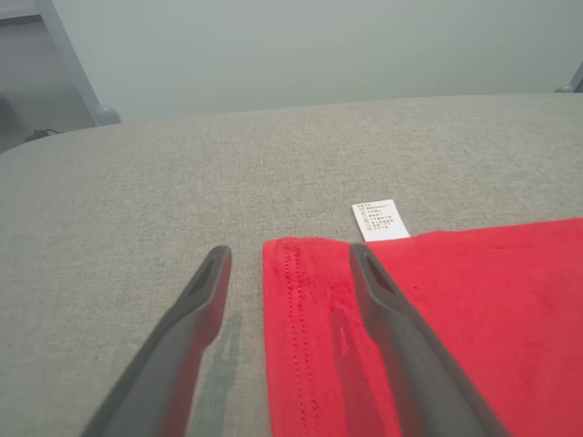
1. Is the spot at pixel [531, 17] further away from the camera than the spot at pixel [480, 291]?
yes
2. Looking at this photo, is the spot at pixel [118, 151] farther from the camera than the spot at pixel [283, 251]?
yes
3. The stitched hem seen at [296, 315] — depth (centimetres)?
13.9
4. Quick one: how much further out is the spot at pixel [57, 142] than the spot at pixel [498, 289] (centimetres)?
12.5
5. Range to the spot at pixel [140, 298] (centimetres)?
15.3
